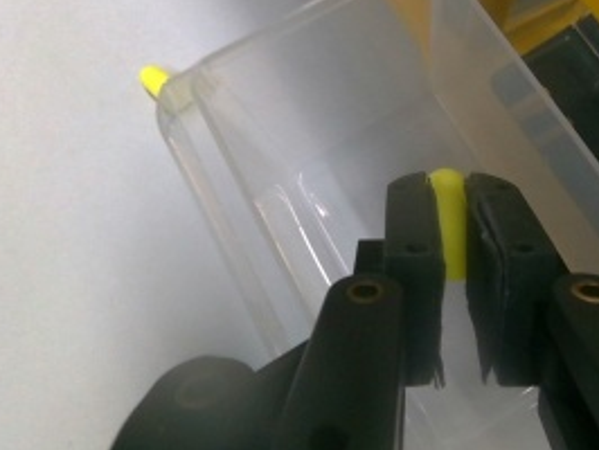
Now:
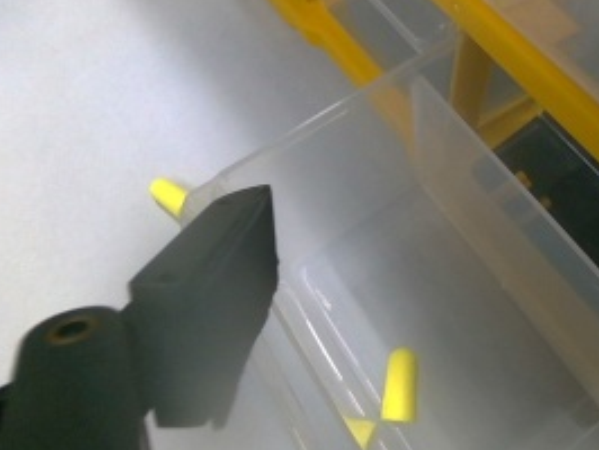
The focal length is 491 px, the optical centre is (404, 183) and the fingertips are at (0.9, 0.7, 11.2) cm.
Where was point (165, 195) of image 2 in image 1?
[154, 83]
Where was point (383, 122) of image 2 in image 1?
[396, 15]
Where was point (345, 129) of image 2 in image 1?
[351, 19]
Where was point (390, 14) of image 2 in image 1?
out of view
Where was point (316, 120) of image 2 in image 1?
[318, 4]
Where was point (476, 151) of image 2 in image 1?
[500, 57]
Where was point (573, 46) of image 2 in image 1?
out of view
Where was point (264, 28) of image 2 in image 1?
out of view
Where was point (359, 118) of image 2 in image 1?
[367, 7]
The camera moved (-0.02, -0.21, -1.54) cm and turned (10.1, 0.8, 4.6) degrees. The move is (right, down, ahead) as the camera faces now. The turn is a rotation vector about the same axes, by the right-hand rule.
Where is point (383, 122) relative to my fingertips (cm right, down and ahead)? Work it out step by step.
Match in image 1: (396, 15)
Lens distortion: small
Corrected for the turn = (396, 15) rotated by (-10.1, -0.8, -4.6) degrees = (380, 108)
Parallax in y = 108 - 122 = -14 px
Pixels from centre = 108 - 183 = -75 px
Depth = (focal length * move down - pixels from centre * move ahead) / parallax = (491 * (-0.21) - (-75) * (-1.54)) / (-14) = (-103.11 - 115.5) / (-14) = -218.61 / (-14) = 15.6 cm
Right of the camera = (x - centre x) * depth / focal length = (383 - 404) * 15.6 / 491 = -0.7 cm
Down from the camera = (y - centre y) * depth / focal length = (122 - 183) * 15.6 / 491 = -1.9 cm
From the fingertips = (right, down, depth) - fingertips = (-0.7, -1.9, 15.6) - (0.9, 0.7, 11.2) = (-1.6, -2.6, 4.4) cm
Between the fingers? no
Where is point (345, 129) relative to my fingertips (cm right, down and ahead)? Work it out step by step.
Match in image 1: (351, 19)
Lens distortion: small
Corrected for the turn = (351, 19) rotated by (-10.1, -0.8, -4.6) degrees = (337, 115)
Parallax in y = 115 - 129 = -14 px
Pixels from centre = 115 - 183 = -68 px
Depth = (focal length * move down - pixels from centre * move ahead) / parallax = (491 * (-0.21) - (-68) * (-1.54)) / (-14) = (-103.11 - 104.72) / (-14) = -207.83 / (-14) = 14.8 cm
Right of the camera = (x - centre x) * depth / focal length = (345 - 404) * 14.8 / 491 = -1.8 cm
Down from the camera = (y - centre y) * depth / focal length = (129 - 183) * 14.8 / 491 = -1.6 cm
From the fingertips = (right, down, depth) - fingertips = (-1.8, -1.6, 14.8) - (0.9, 0.7, 11.2) = (-2.7, -2.3, 3.6) cm
Between the fingers? no
